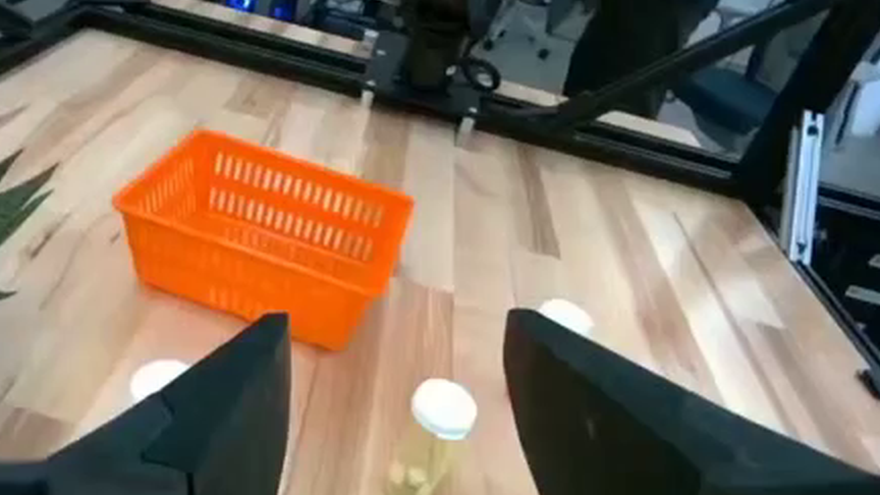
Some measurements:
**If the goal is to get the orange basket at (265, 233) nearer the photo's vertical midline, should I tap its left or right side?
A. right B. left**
B

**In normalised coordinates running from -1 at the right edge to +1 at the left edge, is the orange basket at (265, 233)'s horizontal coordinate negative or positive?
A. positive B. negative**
A

